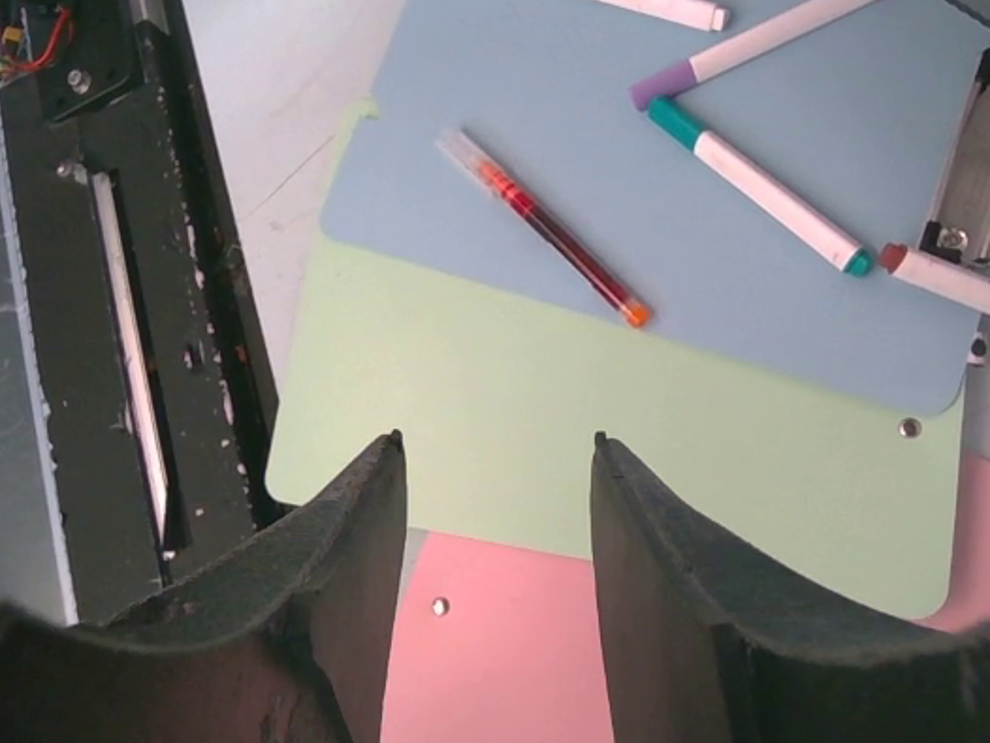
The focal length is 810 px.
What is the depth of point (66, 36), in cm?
49.7
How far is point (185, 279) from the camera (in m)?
0.452
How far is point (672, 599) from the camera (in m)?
0.079
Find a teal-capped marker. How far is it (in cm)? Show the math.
Position in the image: (723, 158)
Edges: (652, 102), (868, 272)
Apparent span = √((868 − 652)² + (272 − 102)²) = 275 px
Physical span ≈ 12.3 cm
Distance from the camera = focal length × physical span ÷ apparent span = 810 × 12.3 ÷ 275 = 36.2 cm
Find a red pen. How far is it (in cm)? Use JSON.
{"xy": [467, 155], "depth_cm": 40.7}
